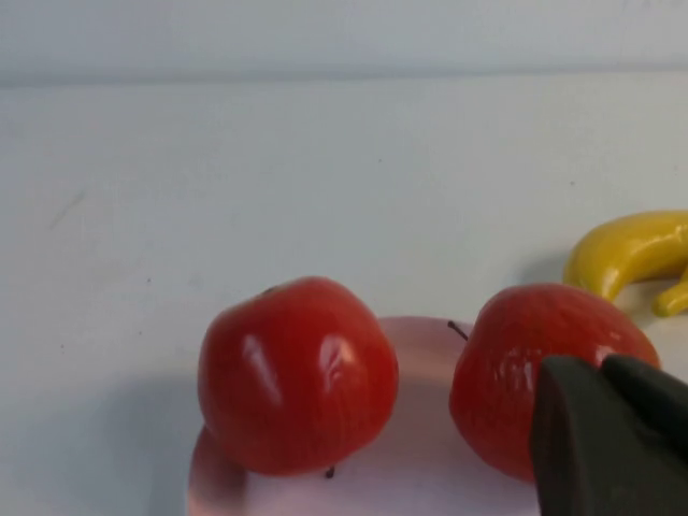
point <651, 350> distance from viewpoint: 22.7cm.
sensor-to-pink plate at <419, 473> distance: 27.5cm.
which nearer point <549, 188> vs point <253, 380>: Point <253, 380>.
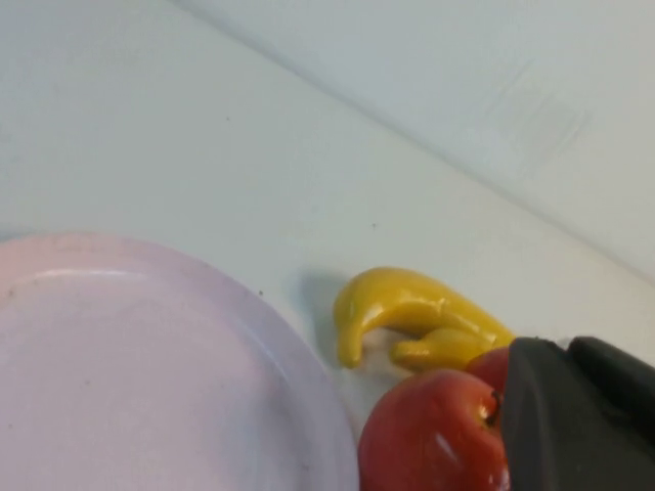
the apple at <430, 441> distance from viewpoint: 25.4cm.
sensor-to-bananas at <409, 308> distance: 38.7cm.
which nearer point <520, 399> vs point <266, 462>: Point <520, 399>.
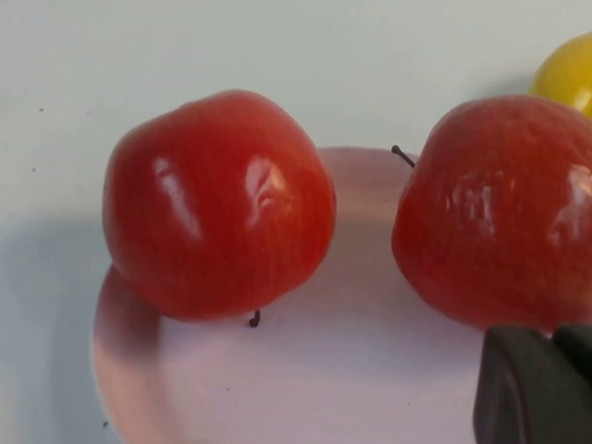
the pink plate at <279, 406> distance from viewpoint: 24.5cm.
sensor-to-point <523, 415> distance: 8.5cm.
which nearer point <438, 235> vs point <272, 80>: Point <438, 235>.
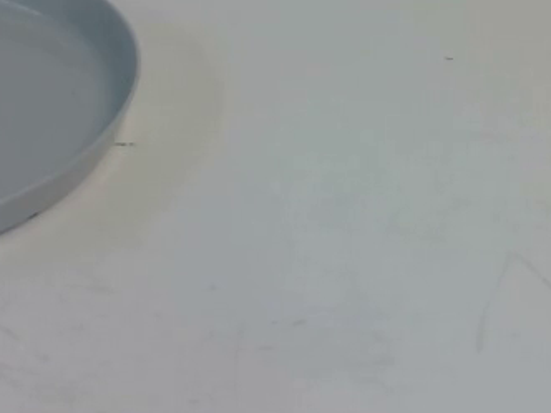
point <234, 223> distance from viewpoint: 33.8cm.
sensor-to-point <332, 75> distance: 40.6cm.
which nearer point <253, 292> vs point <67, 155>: Point <253, 292>.
